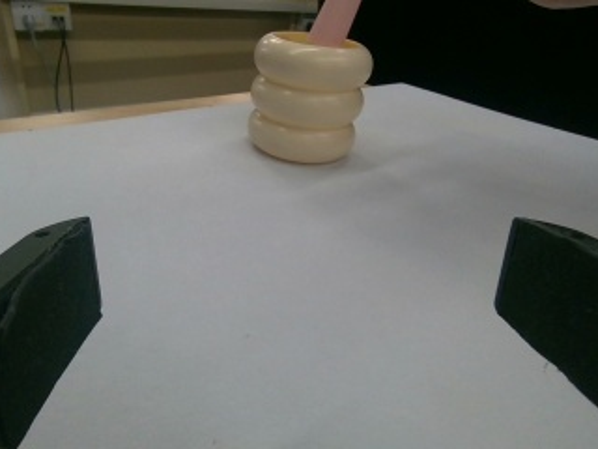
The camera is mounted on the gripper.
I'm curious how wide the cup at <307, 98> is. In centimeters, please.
9.7 centimeters
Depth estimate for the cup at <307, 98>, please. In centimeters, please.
33.6 centimeters
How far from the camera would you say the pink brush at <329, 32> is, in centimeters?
35.5 centimeters
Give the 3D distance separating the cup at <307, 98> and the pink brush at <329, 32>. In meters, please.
0.071 meters
